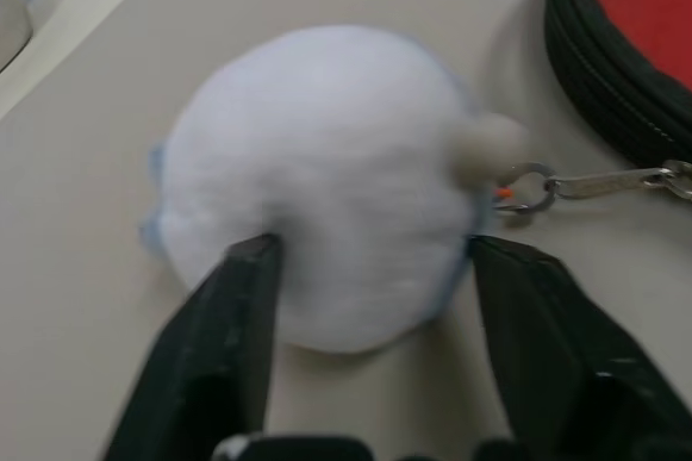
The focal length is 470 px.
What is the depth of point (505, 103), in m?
0.152
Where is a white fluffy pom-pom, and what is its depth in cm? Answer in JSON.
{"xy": [326, 179], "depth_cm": 9.8}
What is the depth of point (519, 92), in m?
0.152
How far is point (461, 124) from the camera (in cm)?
10.6
